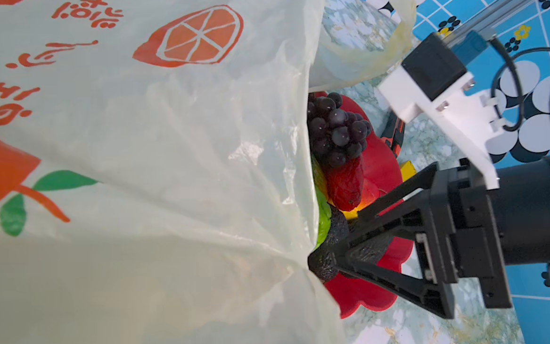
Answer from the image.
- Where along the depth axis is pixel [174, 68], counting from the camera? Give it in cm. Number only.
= 12.5
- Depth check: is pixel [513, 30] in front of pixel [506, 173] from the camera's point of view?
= nope
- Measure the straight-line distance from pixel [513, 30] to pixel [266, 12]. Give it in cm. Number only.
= 81.4
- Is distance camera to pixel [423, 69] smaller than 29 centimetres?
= yep
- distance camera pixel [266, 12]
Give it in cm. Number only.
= 16.4
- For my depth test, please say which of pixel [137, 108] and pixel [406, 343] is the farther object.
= pixel [406, 343]
